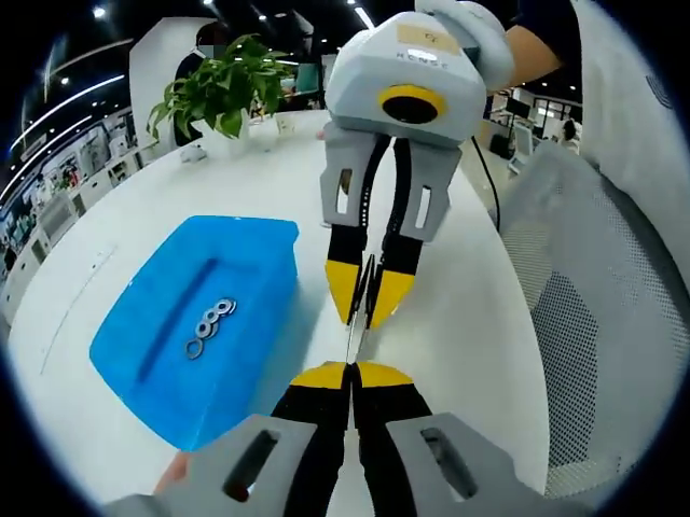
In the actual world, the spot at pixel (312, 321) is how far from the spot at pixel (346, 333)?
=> 2.8cm
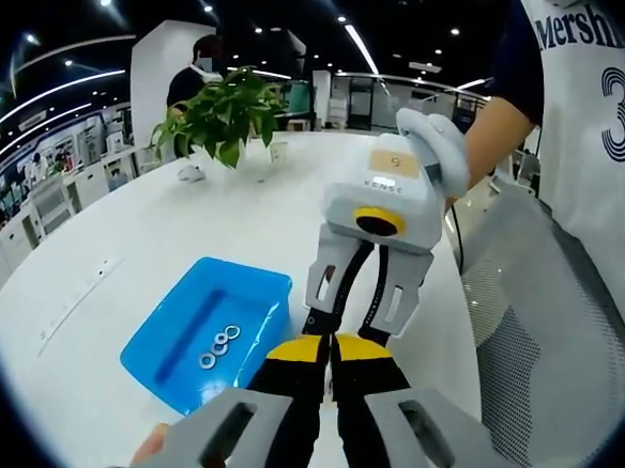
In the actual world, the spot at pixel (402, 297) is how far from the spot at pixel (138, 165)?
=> 334.0cm
